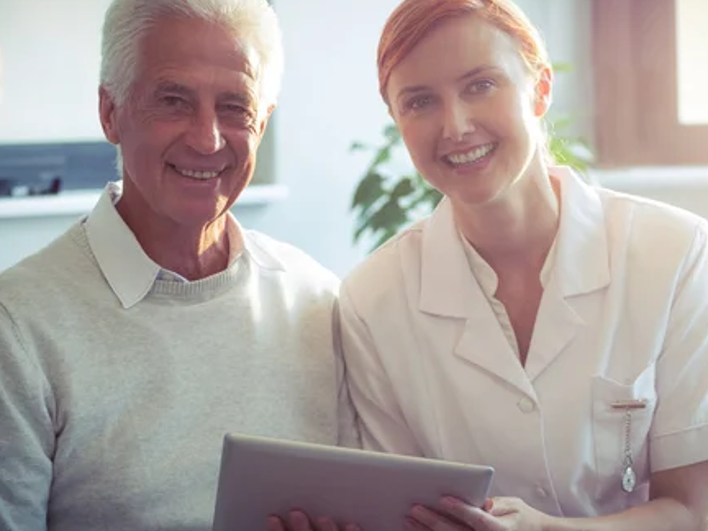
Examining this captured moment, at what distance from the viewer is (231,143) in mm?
1668

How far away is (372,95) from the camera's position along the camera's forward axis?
3397mm

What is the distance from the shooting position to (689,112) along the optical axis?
3.45 m

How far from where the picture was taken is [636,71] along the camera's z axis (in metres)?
3.57

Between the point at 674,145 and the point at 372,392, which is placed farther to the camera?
the point at 674,145

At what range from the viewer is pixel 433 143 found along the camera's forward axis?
169 centimetres

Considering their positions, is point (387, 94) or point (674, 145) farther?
point (674, 145)

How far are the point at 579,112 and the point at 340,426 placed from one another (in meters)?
2.16

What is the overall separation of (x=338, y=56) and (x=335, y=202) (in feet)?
1.37

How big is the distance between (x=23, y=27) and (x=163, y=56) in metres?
1.60

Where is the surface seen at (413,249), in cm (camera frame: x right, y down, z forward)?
(9, -2, 185)

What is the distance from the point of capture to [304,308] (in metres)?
1.80

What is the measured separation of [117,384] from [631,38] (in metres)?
2.46

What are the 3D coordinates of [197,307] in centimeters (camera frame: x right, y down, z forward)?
(-22, 6, 168)

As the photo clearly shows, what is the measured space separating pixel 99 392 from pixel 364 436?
0.44 metres

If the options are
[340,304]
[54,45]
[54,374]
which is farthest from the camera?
[54,45]

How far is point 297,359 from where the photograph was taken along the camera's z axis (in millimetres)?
1739

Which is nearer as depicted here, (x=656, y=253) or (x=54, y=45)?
(x=656, y=253)

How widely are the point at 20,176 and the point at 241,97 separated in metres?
1.59

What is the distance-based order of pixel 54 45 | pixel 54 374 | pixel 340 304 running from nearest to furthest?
1. pixel 54 374
2. pixel 340 304
3. pixel 54 45

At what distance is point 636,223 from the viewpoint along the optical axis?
176 centimetres

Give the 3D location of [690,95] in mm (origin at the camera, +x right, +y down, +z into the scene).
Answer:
(999, -503, 3450)

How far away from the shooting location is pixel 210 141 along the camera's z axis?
1.63m
